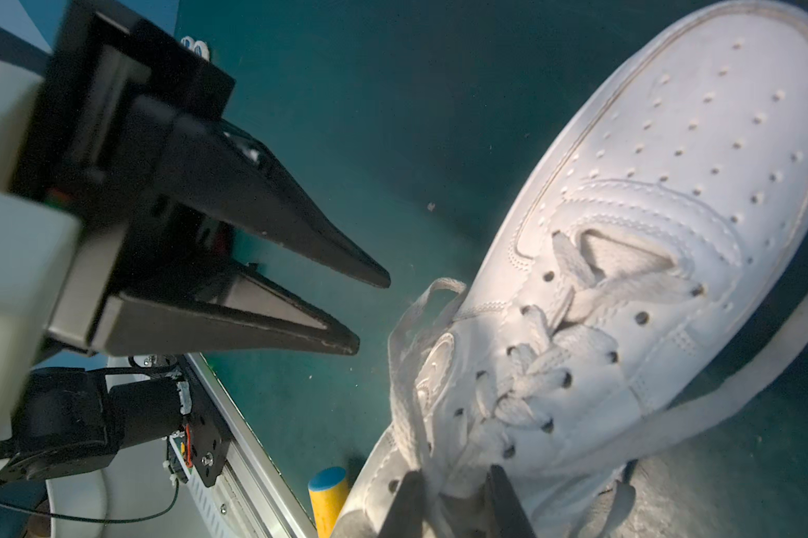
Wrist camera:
**Determine the vertical component, in the gripper camera image, of the shoe @ (649, 216)'s offset from the gripper's pointing line.**
2.3 inches up

**how far do the fingers have to go forward to get to the shoe @ (649, 216)**
About 1.3 inches

**In the photo, does the shoe @ (649, 216) appear to the left of the hand? True or false?**
False

